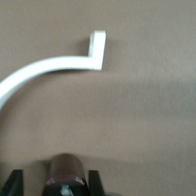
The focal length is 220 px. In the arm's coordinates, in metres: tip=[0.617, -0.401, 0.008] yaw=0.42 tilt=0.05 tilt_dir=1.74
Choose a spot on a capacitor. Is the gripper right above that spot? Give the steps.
Capacitor: pixel (66, 186)
Spot straight below the gripper: (54, 189)
Offset right in the picture ~ 0.009 m
Offset up in the picture ~ 0.017 m
Picture right, in the arm's axes = (cos(yaw), sin(yaw)) = (cos(0.42), sin(0.42)) = (0.913, 0.408)
Picture up, in the arm's axes = (-sin(yaw), cos(yaw)) = (-0.408, 0.913)
Move = offset right * picture right + offset up * picture up = 0.009 * (0.913, 0.408) + 0.017 * (-0.408, 0.913) = (0.001, 0.019) m
Target = tip + move = (0.617, -0.401) + (0.001, 0.019) = (0.618, -0.382) m
Distance to move = sqrt(0.001**2 + 0.019**2) = 0.019 m
Lined up (within 0.02 m)? 0.019 < 0.02, so yes
